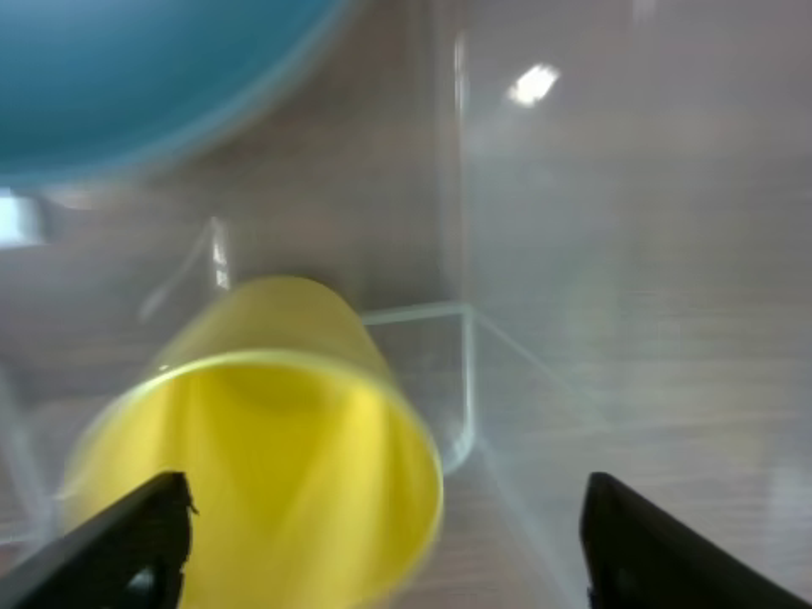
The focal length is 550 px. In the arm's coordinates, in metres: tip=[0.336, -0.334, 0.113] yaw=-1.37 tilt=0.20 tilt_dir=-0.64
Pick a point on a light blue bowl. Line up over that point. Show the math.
Light blue bowl: pixel (14, 92)
Going straight down, the gripper lands at: (344, 311)
Error right in the image ≈ -0.082 m
Error up in the image ≈ 0.070 m
Image right, in the arm's axes = (cos(yaw), sin(yaw)) = (cos(-1.37), sin(-1.37)) = (0.199, -0.980)
Image up, in the arm's axes = (-sin(yaw), cos(yaw)) = (0.980, 0.199)
Move = error right × image right + error up × image up = -0.082 × (0.199, -0.980) + 0.070 × (0.980, 0.199) = (0.052, 0.094) m
New position = tip + move = (0.336, -0.334) + (0.052, 0.094) = (0.388, -0.240) m
Length of the move = √(0.052² + 0.094²) = 0.107 m
Already lined up (within 0.02 m)? 0.107 ≥ 0.02, so no
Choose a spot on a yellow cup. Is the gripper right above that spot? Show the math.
Yellow cup: pixel (266, 411)
Going straight down, the gripper lands at: (344, 311)
Error right in the image ≈ -0.027 m
Error up in the image ≈ -0.028 m
Image right, in the arm's axes = (cos(yaw), sin(yaw)) = (cos(-1.37), sin(-1.37)) = (0.199, -0.980)
Image up, in the arm's axes = (-sin(yaw), cos(yaw)) = (0.980, 0.199)
Move = error right × image right + error up × image up = -0.027 × (0.199, -0.980) + (-0.028) × (0.980, 0.199) = (-0.033, 0.021) m
New position = tip + move = (0.336, -0.334) + (-0.033, 0.021) = (0.303, -0.313) m
Length of the move = √((-0.033)² + 0.021²) = 0.039 m
Lined up (within 0.02 m)? 0.039 ≥ 0.02, so no
